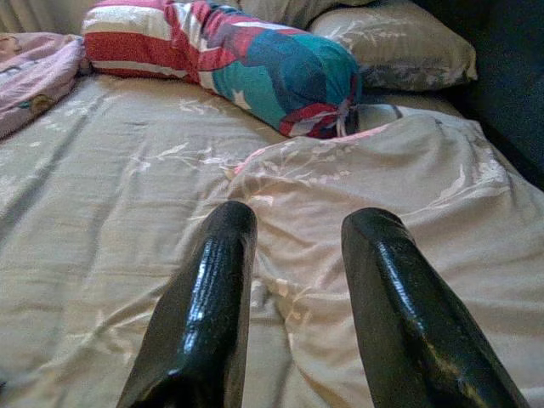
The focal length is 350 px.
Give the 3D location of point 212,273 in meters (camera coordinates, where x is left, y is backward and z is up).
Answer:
(0.012, -0.064, -0.013)

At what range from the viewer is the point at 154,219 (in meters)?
0.551

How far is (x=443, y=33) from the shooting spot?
80.7 centimetres

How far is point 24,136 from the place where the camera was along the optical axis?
0.723 metres

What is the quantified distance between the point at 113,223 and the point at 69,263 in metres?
0.088

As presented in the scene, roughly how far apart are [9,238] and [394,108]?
2.467 feet

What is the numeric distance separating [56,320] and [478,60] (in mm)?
960

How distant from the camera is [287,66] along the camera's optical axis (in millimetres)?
638

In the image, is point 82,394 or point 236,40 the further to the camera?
point 236,40

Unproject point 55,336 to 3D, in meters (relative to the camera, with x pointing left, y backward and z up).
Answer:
(0.260, -0.400, -0.155)

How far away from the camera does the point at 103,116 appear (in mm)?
791

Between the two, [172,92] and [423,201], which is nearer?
[423,201]

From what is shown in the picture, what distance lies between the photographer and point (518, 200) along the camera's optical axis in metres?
0.415

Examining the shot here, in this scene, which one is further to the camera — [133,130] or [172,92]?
[172,92]

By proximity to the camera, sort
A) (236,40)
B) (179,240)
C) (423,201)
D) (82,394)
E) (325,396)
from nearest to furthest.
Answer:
(325,396)
(82,394)
(423,201)
(179,240)
(236,40)

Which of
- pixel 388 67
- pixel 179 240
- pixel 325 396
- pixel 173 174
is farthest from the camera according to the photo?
pixel 388 67

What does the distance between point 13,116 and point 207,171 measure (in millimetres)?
474

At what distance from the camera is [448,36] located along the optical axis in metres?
0.804

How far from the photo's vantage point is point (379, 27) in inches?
31.32

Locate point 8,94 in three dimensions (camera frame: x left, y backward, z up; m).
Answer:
(0.612, -0.774, 0.251)

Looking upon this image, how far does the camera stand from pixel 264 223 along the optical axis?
459 millimetres

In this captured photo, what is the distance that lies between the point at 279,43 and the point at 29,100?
585 millimetres

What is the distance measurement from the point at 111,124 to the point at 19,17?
847 mm
